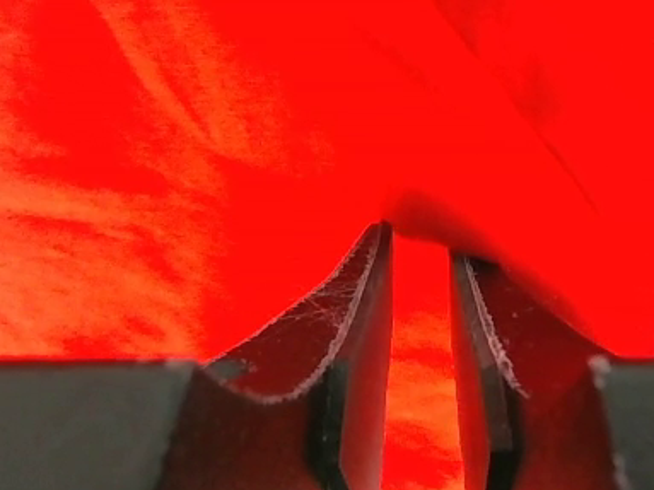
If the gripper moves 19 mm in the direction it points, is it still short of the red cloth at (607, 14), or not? yes
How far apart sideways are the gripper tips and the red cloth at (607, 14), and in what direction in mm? 40 mm to the right
